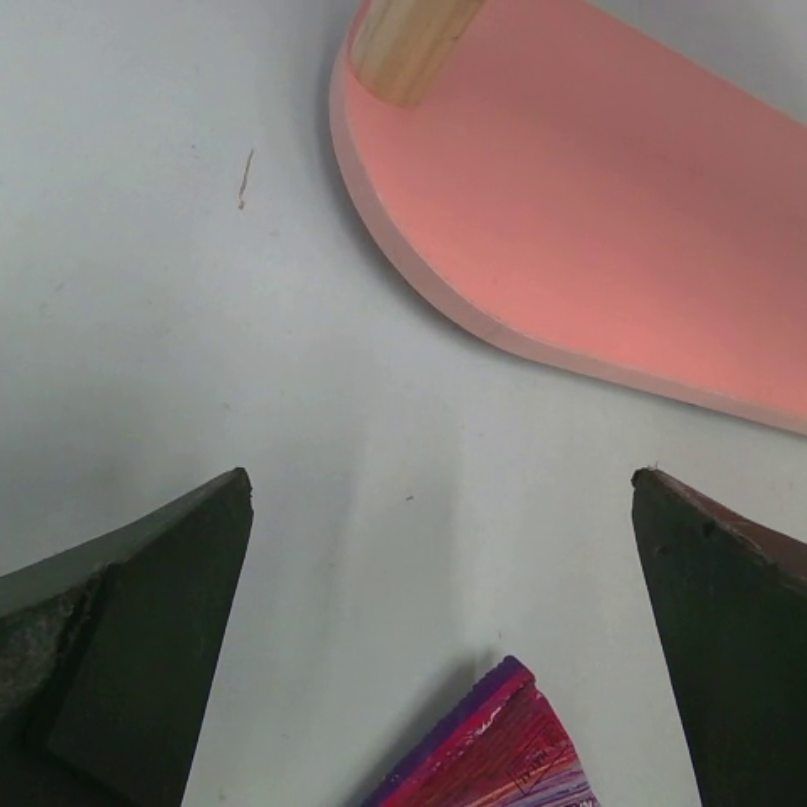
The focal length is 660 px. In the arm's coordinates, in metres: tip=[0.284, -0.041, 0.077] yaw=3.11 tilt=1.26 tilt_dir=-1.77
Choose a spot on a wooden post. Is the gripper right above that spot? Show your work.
Wooden post: at (404, 41)
Going straight down, the gripper lands at: (345, 530)
Offset right in the picture ≈ -0.006 m (measured parallel to the ground, though from here the point appears right of the landing spot)
Offset up in the picture ≈ 0.144 m
Picture right, in the arm's axes = (cos(yaw), sin(yaw)) = (cos(3.11), sin(3.11)) = (-1.000, 0.032)
Picture up, in the arm's axes = (-sin(yaw), cos(yaw)) = (-0.032, -1.000)
Move = offset right × picture right + offset up × picture up = -0.006 × (-1.000, 0.032) + 0.144 × (-0.032, -1.000) = (0.001, -0.144) m
Target = tip + move = (0.284, -0.041) + (0.001, -0.144) = (0.285, -0.185) m
Distance to move = √(0.001² + (-0.144)²) = 0.144 m
Lined up (within 0.02 m)? 0.144 ≥ 0.02, so no
